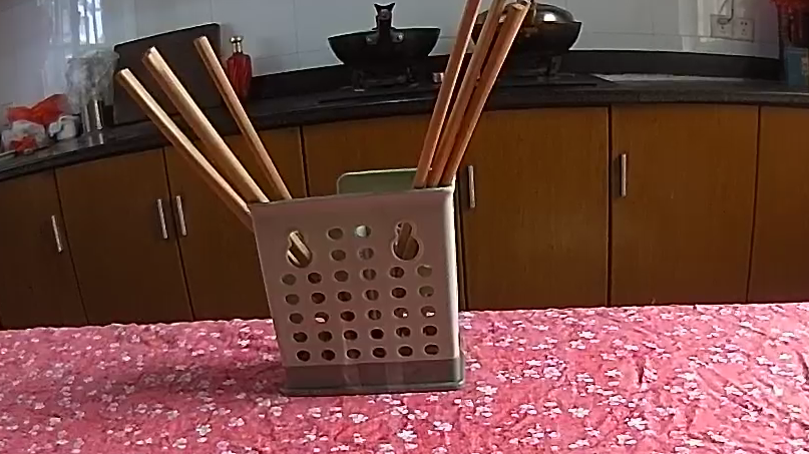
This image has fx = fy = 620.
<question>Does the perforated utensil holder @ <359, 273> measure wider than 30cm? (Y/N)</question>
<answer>N</answer>
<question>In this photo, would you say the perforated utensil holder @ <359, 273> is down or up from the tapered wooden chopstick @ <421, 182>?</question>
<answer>Down</answer>
